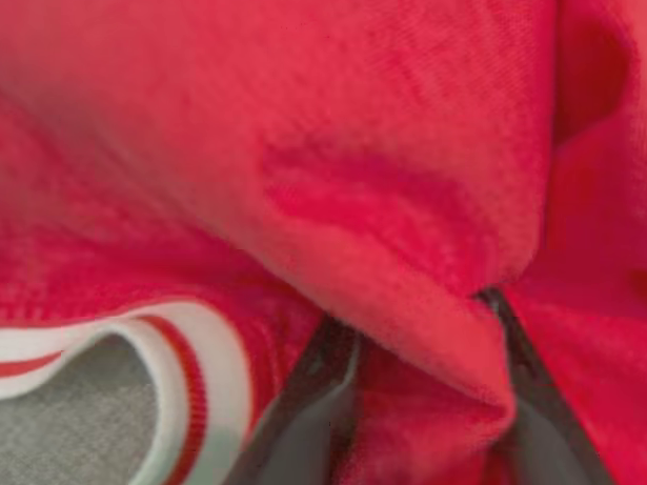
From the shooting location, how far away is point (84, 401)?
0.116 m

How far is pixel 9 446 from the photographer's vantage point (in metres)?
0.114

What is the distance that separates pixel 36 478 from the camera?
0.111 metres

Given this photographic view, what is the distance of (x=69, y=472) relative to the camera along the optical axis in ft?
0.364
